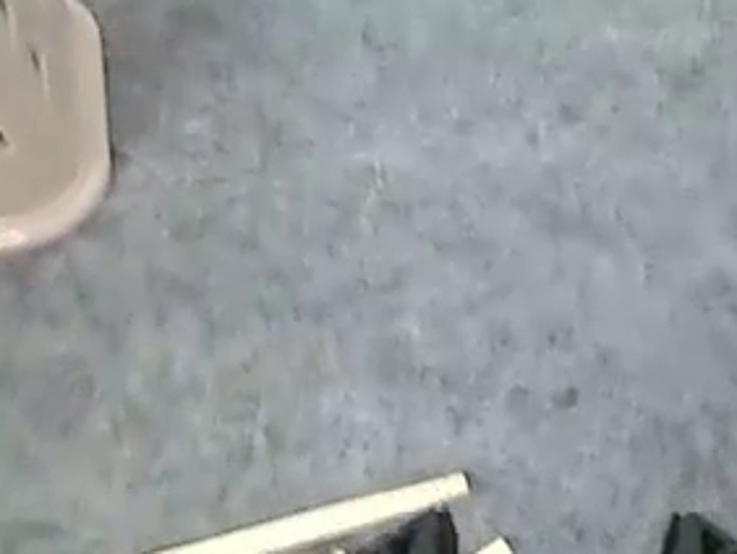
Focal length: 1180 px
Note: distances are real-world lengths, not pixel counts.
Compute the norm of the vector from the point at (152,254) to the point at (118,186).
Roughly 20 mm
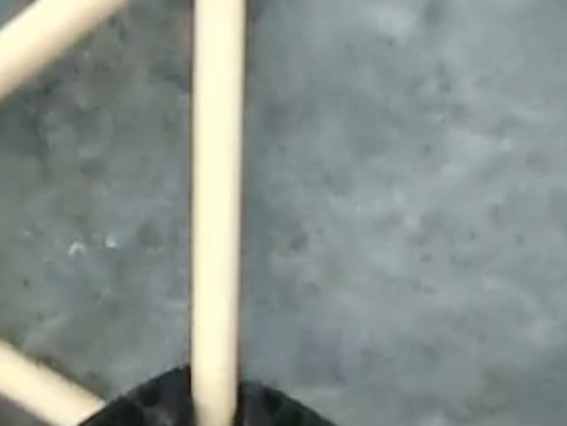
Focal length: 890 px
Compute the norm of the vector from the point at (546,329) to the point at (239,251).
Roughly 43 mm
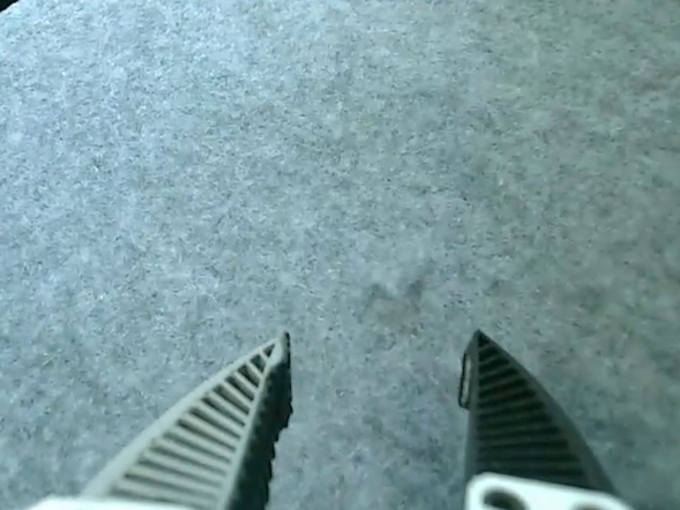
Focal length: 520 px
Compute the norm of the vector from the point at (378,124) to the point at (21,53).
Roughly 208 mm
